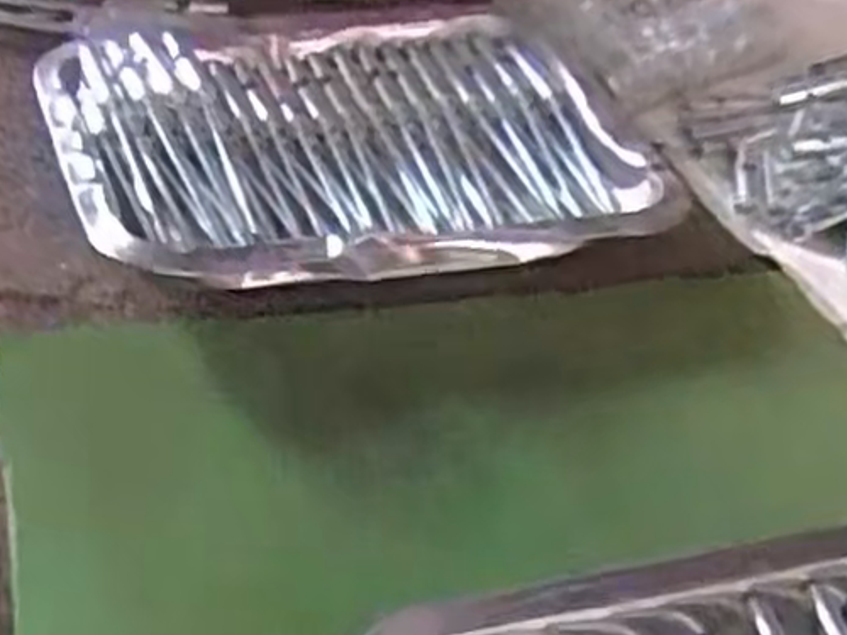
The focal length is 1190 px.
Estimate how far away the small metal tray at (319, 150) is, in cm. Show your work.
Opposite edges: (59, 174), (677, 178)
Physical size ≈ 27.4 cm
Apparent size = √((677 - 59)² + (178 - 174)²) = 618 px
Distance from the camera = focal length · physical size / apparent size = 1190 · 27.4 / 618 = 52.8 cm
